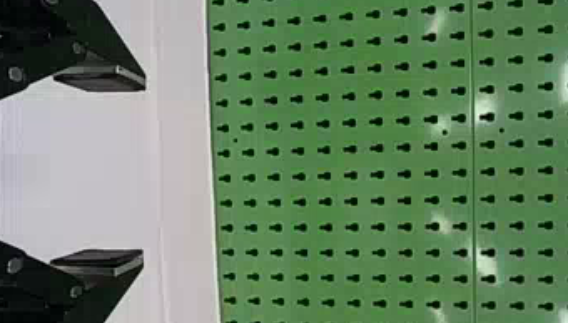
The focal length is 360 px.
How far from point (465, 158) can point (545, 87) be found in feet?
0.603

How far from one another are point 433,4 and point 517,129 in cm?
27.1

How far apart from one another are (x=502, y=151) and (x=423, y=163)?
0.139 metres

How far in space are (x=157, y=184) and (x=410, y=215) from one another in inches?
17.70

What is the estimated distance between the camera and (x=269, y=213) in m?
0.708

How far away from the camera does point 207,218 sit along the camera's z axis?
68.7 centimetres

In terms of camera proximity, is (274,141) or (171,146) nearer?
(171,146)

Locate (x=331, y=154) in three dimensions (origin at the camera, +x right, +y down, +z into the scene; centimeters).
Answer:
(9.1, -1.2, 68.5)

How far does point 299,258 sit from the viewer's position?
69.7 cm

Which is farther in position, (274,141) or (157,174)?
(274,141)

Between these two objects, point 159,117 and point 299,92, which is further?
point 299,92

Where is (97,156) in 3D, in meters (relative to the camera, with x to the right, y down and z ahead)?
(-0.296, -0.008, 0.585)

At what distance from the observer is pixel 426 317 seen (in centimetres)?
65.2

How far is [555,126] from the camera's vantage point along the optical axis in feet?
2.010

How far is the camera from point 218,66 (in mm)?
721

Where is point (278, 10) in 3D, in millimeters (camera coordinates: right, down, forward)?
(-11, -288, 698)

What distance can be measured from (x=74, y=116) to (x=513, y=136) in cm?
74.0

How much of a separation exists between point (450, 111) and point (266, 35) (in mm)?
372

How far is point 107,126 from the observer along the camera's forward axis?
584 millimetres

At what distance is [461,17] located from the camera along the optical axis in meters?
0.639

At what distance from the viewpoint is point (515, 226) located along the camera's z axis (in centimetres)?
62.9
